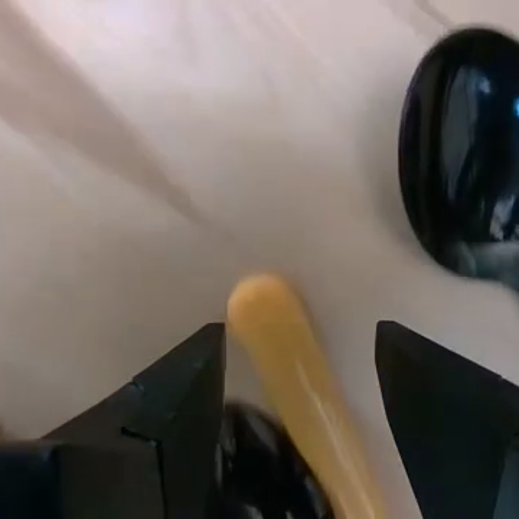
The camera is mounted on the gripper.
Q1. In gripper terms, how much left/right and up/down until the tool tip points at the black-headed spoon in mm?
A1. right 40, then up 42

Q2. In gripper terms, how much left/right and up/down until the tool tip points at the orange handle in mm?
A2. left 3, then down 20

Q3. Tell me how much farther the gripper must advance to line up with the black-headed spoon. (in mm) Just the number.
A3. 6

